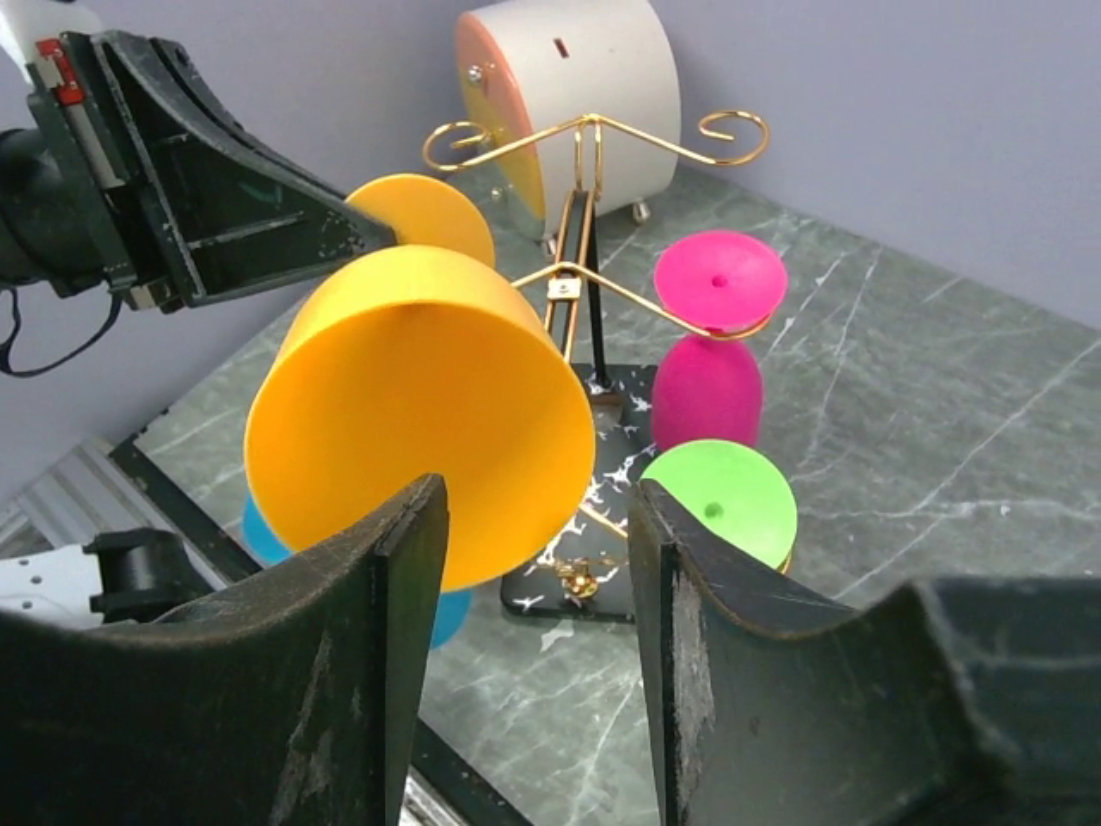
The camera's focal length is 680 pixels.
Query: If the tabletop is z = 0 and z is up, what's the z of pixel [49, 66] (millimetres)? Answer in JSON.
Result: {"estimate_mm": 480}
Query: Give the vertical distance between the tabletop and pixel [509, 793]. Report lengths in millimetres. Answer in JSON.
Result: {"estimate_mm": 0}
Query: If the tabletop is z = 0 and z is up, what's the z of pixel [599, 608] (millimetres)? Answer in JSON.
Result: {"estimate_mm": 21}
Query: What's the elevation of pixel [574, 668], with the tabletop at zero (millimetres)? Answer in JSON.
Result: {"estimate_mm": 0}
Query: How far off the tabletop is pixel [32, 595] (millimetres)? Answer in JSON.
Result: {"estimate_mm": 182}
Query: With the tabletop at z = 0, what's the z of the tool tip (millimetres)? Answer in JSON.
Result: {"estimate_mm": 456}
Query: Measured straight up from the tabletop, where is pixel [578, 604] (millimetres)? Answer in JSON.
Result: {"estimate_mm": 20}
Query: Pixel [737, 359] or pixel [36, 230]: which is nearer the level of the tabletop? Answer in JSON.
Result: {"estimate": "pixel [737, 359]"}
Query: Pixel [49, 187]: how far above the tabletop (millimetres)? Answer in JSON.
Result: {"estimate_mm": 440}
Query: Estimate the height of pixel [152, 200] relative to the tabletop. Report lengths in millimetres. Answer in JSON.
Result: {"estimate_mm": 437}
